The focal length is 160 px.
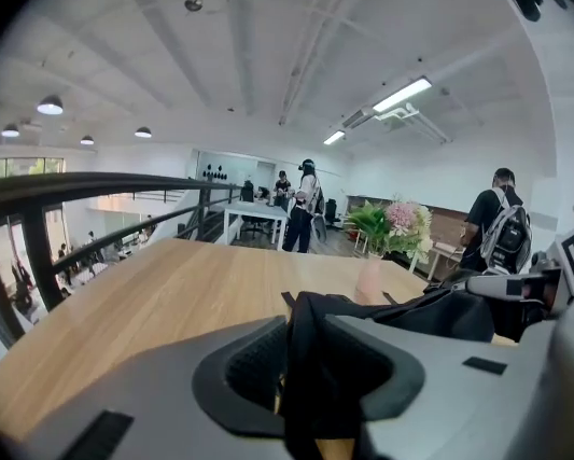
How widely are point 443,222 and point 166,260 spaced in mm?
3719

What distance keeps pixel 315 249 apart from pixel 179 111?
6275mm

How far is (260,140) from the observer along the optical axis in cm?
539.6

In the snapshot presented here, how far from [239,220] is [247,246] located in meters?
0.578

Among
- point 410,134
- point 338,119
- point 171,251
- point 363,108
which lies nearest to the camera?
point 171,251

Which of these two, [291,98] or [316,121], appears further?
[316,121]

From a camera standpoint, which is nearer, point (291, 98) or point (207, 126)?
point (291, 98)

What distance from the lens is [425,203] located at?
2607mm

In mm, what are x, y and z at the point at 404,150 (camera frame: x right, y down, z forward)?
(2811, -2011, 3167)

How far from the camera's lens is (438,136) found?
2049 mm

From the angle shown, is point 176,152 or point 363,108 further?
point 176,152

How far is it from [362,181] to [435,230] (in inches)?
116.18

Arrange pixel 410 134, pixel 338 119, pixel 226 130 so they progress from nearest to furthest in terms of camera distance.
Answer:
pixel 410 134 < pixel 338 119 < pixel 226 130

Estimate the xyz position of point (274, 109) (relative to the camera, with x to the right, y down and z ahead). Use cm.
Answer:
(-47.9, -377.7, 448.6)

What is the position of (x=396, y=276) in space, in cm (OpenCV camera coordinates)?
(48.6, 20.5, 60.8)

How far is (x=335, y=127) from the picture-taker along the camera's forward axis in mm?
4432

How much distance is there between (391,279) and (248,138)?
242.18 inches

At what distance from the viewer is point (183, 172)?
5174 mm

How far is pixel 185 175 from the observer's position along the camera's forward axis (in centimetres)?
522.9

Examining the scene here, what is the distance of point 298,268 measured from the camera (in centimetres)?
57.4

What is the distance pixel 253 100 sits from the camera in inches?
164.27

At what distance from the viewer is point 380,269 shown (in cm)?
66.2

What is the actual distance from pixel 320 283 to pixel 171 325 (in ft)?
1.322
